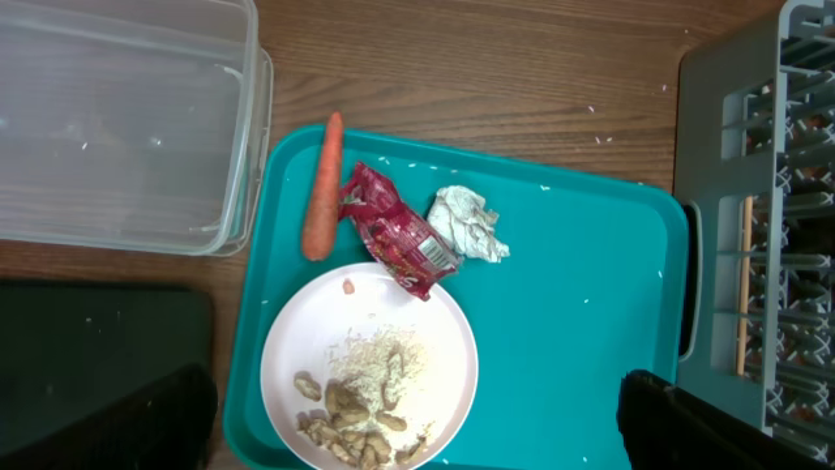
Question: Which side of the image would the plate seen at (x=326, y=315) move toward on its way to the white tissue, the left or the right?
Answer: Right

Question: Straight-line from the fingertips, is the red wrapper further than 500 millimeters away?
Answer: Nope

Question: Regarding the picture, is the plate seen at (x=326, y=315) down or up from the white tissue?
Answer: Down

